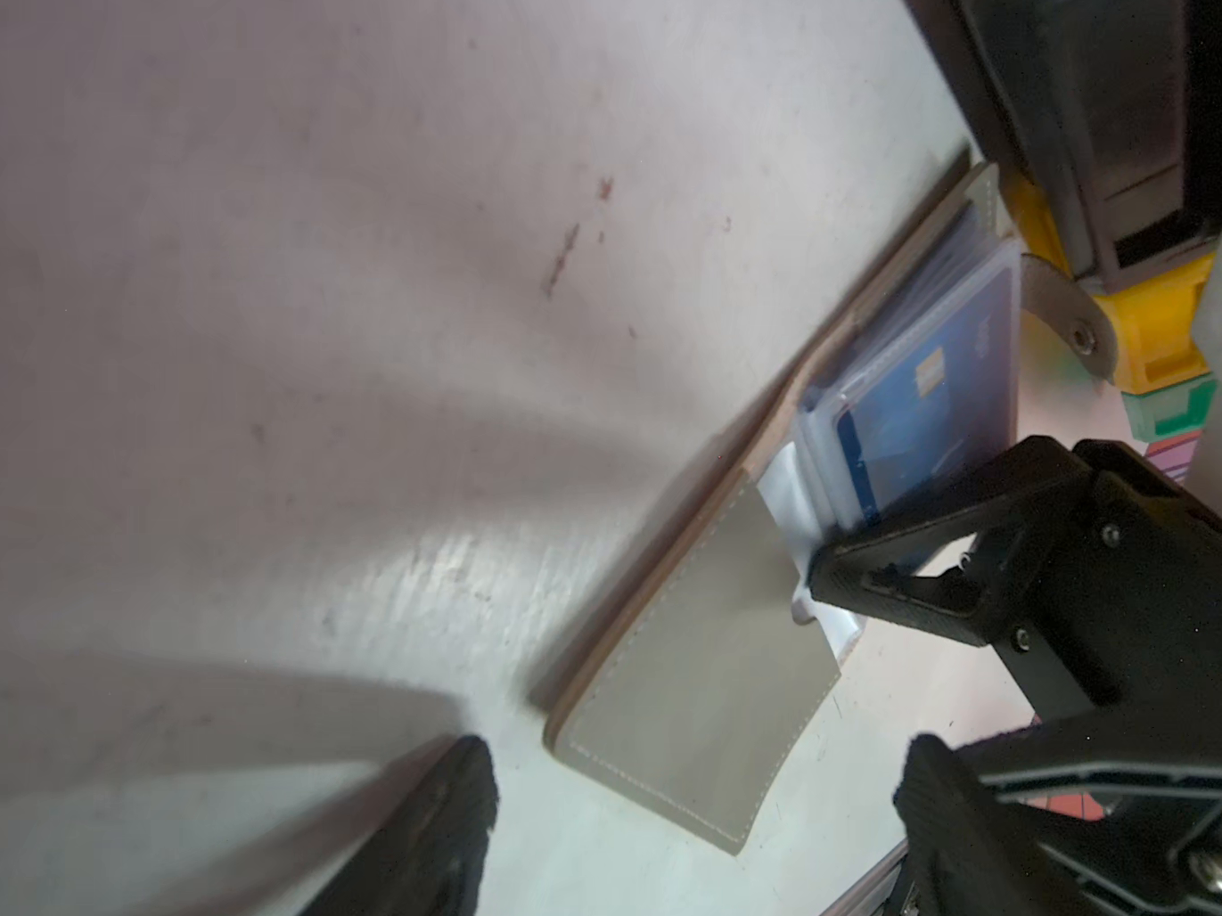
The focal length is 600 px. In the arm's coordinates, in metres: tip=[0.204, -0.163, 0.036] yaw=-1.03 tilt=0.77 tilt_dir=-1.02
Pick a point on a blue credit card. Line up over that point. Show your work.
Blue credit card: pixel (921, 407)
Where the gripper would land: (596, 683)
Error right in the picture: about 0.095 m
Error up in the picture: about 0.026 m
Picture right, in the arm's axes = (cos(yaw), sin(yaw)) = (cos(-1.03), sin(-1.03)) = (0.515, -0.857)
Picture up, in the arm's axes = (-sin(yaw), cos(yaw)) = (0.857, 0.515)
Move = error right * picture right + error up * picture up = 0.095 * (0.515, -0.857) + 0.026 * (0.857, 0.515) = (0.071, -0.068) m
New position = tip + move = (0.204, -0.163) + (0.071, -0.068) = (0.275, -0.231) m
Length of the move = sqrt(0.071^2 + (-0.068)^2) = 0.098 m
Already lined up (within 0.02 m)? 0.098 >= 0.02, so no
